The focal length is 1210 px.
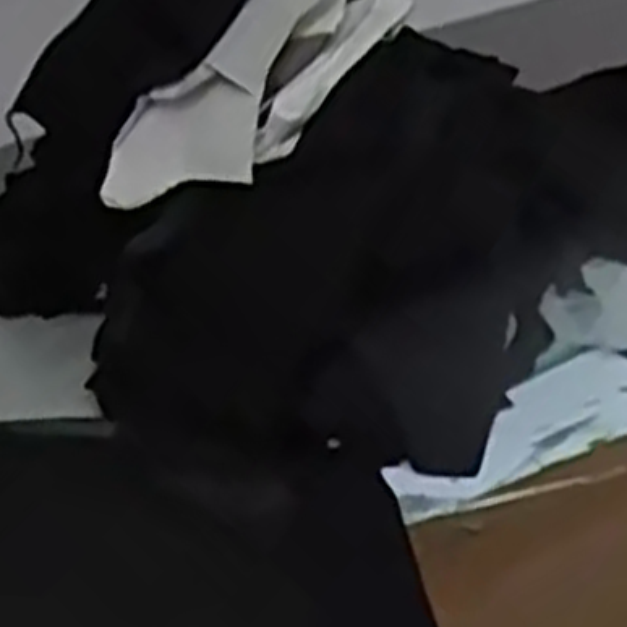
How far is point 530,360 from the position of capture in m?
0.659

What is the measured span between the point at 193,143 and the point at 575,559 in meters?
0.329

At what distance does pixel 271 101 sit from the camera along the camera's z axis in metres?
0.668

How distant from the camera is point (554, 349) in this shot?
677mm

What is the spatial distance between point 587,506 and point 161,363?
234 millimetres

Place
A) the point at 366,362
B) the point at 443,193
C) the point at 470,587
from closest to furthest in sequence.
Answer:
1. the point at 470,587
2. the point at 366,362
3. the point at 443,193

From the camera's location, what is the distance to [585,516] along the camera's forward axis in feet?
1.776

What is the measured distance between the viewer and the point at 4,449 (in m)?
0.611

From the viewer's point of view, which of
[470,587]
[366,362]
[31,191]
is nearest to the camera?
[470,587]

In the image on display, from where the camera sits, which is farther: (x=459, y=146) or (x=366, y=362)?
(x=459, y=146)

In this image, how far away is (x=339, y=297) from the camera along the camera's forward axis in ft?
1.992

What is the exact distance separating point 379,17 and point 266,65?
0.232 ft

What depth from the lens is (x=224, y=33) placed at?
2.346 feet

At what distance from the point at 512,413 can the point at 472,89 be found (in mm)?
196

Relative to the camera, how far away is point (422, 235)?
0.654 metres

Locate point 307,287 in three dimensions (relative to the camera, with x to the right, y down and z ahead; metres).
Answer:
(-0.003, -0.013, 0.620)

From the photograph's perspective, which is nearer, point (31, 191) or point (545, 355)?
point (545, 355)

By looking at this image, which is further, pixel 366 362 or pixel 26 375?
pixel 26 375

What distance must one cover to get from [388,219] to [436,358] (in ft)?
0.268

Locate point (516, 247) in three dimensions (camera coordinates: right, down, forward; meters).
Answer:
(0.112, -0.037, 0.666)

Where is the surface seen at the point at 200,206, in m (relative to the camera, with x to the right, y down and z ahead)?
(-0.063, -0.060, 0.674)

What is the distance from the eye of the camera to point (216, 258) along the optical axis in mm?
656

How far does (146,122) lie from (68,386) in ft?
0.536
